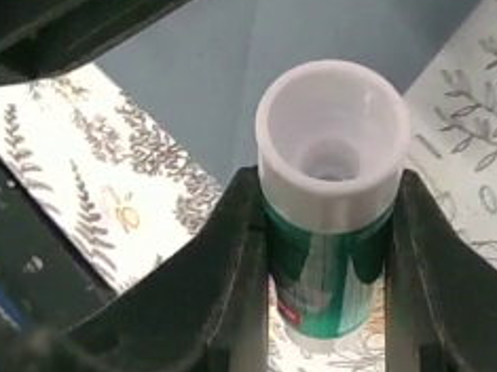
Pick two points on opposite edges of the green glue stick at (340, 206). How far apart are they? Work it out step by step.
Real size ≈ 1.6 cm
Edges: (267, 206), (392, 206)
Apparent size = 392 - 267 = 125 px
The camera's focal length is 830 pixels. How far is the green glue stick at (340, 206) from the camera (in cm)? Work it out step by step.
Depth = focal length × real size / apparent size = 830 × 1.6 / 125 = 10.6 cm
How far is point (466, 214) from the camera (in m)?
0.20
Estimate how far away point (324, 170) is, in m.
0.12
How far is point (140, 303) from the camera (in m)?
0.09
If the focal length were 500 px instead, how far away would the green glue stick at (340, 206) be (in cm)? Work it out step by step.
Depth = focal length × real size / apparent size = 500 × 1.6 / 125 = 6.4 cm
